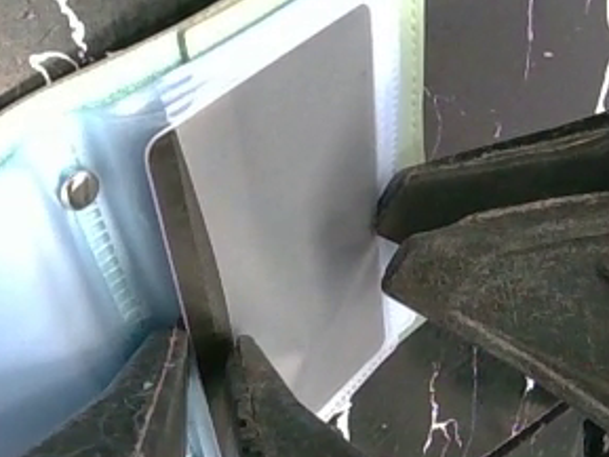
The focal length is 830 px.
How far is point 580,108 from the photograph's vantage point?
0.246m

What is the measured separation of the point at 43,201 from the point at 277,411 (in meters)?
0.046

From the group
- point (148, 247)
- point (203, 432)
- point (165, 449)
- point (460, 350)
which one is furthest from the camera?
point (460, 350)

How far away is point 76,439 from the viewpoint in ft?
0.302

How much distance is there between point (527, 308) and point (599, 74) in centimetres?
12.6

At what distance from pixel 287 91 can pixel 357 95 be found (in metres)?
0.021

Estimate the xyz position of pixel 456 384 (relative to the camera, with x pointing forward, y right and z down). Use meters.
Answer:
(0.246, 0.044, 0.046)

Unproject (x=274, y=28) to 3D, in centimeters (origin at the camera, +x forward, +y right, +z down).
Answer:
(13.6, -0.5, -3.3)

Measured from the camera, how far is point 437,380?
0.776 ft

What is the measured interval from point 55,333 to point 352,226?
0.068 meters

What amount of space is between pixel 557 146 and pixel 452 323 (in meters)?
0.044

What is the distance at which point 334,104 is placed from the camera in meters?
0.153

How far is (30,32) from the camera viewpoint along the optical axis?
11.2 centimetres

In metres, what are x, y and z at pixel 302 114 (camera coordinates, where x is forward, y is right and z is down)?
(0.148, -0.001, -0.020)

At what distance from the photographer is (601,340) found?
14.8 centimetres

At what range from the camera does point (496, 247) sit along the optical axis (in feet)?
0.466

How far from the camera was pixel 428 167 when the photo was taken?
0.563 ft

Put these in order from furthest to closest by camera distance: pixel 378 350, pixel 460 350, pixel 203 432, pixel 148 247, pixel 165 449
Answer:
pixel 460 350
pixel 378 350
pixel 203 432
pixel 148 247
pixel 165 449

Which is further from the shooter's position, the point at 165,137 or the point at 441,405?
the point at 441,405

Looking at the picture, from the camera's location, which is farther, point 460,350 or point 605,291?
point 460,350

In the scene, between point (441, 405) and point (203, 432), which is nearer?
point (203, 432)

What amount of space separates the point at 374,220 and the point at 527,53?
7.0cm

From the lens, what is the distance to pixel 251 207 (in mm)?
144
